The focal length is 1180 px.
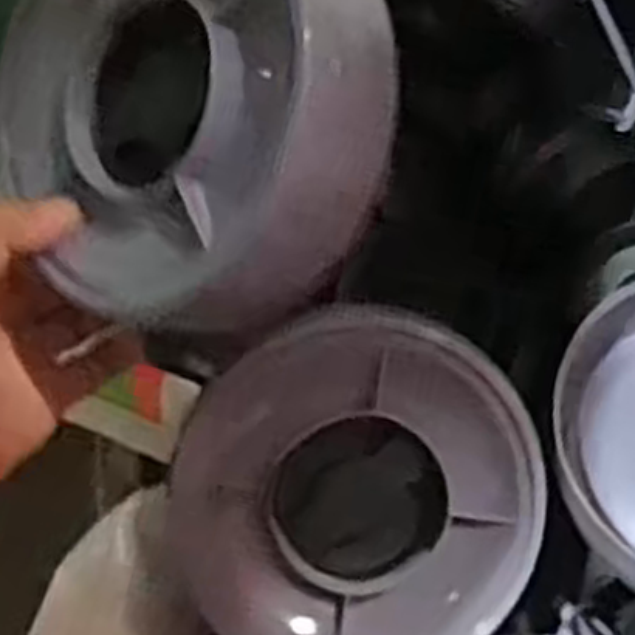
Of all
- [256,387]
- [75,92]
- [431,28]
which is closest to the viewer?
[75,92]

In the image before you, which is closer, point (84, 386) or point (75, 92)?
point (75, 92)

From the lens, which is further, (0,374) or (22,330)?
(22,330)

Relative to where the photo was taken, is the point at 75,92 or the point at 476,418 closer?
the point at 75,92

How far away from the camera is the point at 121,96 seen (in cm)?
42.6

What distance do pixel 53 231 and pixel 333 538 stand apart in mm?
176

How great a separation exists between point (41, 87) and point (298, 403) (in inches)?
6.21

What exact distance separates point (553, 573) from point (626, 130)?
0.22 metres

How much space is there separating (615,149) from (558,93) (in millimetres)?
43

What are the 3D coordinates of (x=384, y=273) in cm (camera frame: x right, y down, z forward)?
(3.5, -2.3, 60.3)

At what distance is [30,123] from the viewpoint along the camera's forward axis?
441 millimetres

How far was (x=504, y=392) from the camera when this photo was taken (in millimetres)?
494

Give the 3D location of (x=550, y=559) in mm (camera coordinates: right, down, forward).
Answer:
(110, 114, 559)

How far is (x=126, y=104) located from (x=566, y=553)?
295 mm

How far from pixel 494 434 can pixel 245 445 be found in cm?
10.3

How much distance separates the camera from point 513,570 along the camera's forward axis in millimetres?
489

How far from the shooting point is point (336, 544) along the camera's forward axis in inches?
19.78

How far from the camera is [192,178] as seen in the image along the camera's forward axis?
15.33 inches

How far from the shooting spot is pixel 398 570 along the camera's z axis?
1.634 feet

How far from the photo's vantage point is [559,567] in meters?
0.56

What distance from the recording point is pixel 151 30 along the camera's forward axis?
41.5 cm

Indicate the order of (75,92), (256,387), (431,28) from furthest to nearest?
(431,28), (256,387), (75,92)

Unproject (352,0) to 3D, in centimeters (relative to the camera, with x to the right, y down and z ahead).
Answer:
(1.1, -10.4, 38.1)
